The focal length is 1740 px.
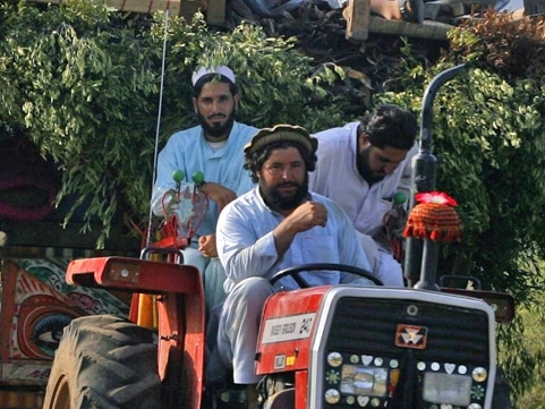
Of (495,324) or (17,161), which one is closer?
(495,324)

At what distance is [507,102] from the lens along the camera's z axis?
27.6 feet

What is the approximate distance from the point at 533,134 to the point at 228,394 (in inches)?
96.1

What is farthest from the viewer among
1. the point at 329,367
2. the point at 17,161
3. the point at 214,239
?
the point at 17,161

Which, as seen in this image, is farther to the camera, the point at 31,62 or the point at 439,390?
the point at 31,62

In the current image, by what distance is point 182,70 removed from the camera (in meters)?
8.37

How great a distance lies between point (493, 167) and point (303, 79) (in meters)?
1.02

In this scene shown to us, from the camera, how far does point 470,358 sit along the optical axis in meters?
6.09

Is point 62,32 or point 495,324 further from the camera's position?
point 62,32

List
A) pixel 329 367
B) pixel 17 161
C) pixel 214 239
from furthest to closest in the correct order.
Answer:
pixel 17 161 → pixel 214 239 → pixel 329 367

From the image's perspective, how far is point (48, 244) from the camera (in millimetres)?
8480

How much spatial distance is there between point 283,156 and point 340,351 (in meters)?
1.22

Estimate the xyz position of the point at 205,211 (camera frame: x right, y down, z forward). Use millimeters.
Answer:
(-291, 29, 7612)

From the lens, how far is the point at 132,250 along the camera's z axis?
8.60m

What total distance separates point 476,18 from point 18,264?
260 centimetres

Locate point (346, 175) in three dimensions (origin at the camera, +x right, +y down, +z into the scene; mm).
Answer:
(331, -132, 7820)

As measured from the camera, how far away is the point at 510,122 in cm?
832

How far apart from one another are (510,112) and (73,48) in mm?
2093

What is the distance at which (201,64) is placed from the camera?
26.8ft

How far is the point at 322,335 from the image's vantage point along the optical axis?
19.4ft

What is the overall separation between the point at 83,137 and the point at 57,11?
72 centimetres

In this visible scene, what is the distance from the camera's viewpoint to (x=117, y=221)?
850cm

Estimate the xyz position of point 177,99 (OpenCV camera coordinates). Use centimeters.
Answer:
(-46, -51, 840)
